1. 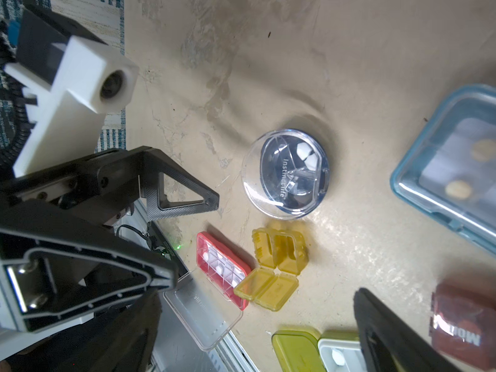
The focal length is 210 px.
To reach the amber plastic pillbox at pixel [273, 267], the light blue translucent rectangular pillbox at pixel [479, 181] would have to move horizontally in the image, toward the left.
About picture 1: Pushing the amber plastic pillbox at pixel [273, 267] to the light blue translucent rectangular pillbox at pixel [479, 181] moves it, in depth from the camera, closer
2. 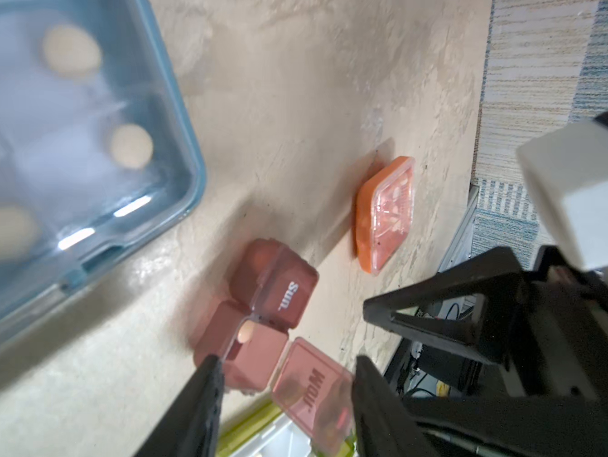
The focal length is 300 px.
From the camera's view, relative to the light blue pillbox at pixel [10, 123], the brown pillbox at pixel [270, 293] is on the right.
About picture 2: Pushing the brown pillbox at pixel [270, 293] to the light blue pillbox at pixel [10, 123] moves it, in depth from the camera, closer
